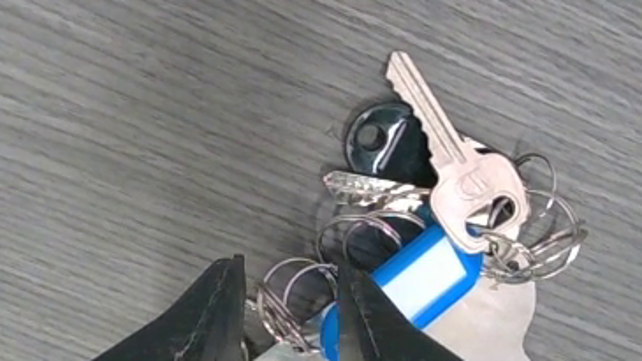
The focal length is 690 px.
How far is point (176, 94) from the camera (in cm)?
17.0
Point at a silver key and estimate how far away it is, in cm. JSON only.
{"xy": [475, 182], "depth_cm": 16.9}
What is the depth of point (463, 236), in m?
0.167
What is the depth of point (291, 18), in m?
0.168
